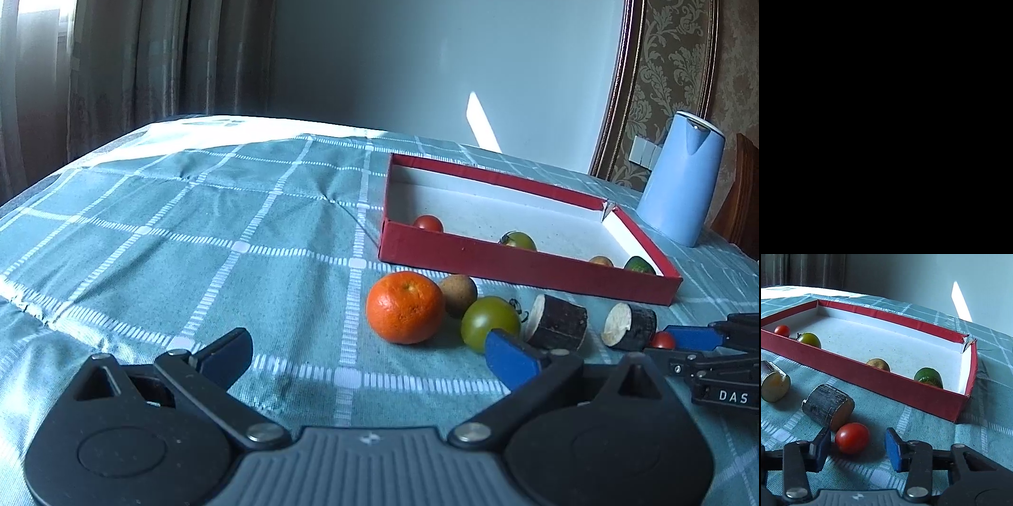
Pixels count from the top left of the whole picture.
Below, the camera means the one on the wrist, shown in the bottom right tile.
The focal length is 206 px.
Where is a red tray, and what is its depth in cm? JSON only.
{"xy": [931, 399], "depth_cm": 19.1}
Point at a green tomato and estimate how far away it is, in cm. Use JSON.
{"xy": [810, 340], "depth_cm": 24.8}
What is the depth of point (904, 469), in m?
0.090
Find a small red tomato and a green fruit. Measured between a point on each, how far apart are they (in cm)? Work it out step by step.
Small red tomato: pixel (852, 438), depth ≈ 14.8 cm
Green fruit: pixel (928, 377), depth ≈ 20.8 cm
Gap in the image plane ≈ 9.1 cm
Depth gap = 20.8 - 14.8 = 6.0 cm
Total distance = sqrt(gap in the image plane^2 + depth gap^2) = sqrt(9.1^2 + 6.0^2) = 10.9 cm
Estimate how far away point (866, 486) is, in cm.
13.3
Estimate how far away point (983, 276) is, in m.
0.771
